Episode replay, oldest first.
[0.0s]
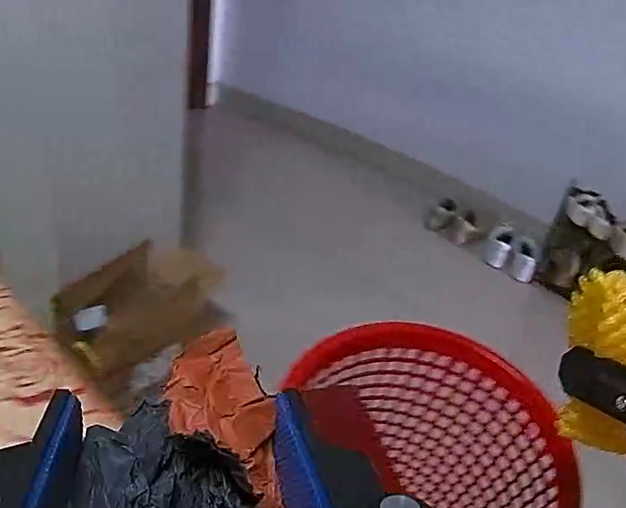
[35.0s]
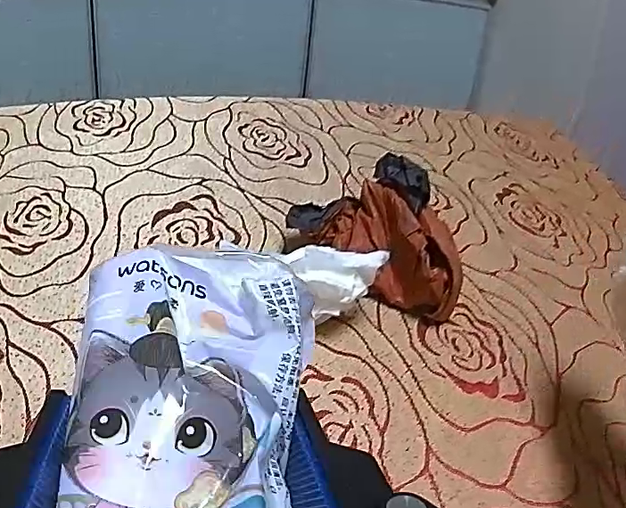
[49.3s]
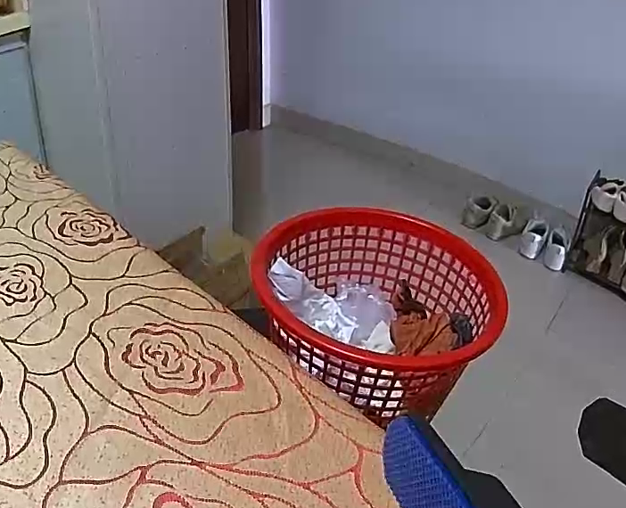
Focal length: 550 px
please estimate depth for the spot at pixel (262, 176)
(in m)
2.10
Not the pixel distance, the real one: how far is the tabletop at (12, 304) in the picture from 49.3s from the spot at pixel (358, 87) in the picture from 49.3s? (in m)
2.06
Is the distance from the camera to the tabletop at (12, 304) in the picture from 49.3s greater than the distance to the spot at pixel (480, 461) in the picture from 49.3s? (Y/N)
N
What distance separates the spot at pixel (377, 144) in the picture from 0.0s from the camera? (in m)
2.05
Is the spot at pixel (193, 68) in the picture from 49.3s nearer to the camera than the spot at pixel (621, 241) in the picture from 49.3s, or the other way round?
spot at pixel (193, 68) in the picture from 49.3s
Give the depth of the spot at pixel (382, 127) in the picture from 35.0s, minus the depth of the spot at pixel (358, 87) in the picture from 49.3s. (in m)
-1.75
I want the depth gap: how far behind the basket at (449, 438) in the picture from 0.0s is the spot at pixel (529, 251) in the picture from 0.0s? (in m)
1.28
